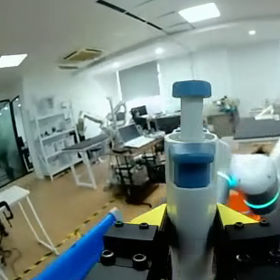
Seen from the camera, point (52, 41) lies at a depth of 275 cm.
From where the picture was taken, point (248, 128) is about 194 cm away.
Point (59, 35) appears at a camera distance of 261 cm.
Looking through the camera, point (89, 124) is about 558 cm away.
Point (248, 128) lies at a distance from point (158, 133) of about 124 cm.
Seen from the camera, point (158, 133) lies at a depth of 270 cm.
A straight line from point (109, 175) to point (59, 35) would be 260 cm long.
